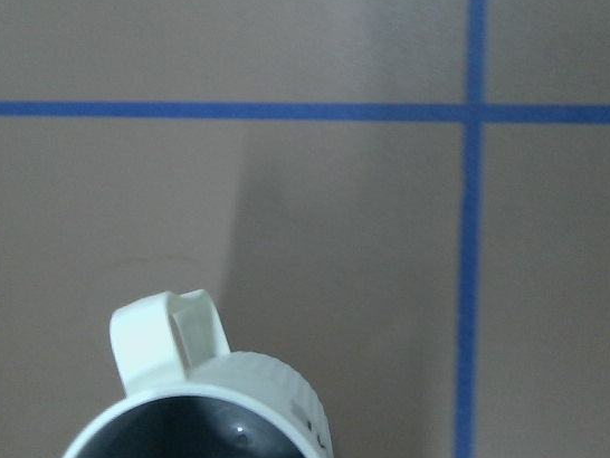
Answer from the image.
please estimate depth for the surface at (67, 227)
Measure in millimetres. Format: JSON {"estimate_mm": 327}
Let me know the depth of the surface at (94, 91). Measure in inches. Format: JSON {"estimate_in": 13.0}
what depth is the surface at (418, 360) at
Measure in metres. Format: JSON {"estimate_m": 0.281}
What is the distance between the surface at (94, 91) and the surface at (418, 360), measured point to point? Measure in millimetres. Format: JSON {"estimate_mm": 259}
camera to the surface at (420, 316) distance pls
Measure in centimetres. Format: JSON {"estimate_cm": 28.2}
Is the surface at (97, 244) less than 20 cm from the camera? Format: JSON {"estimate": false}
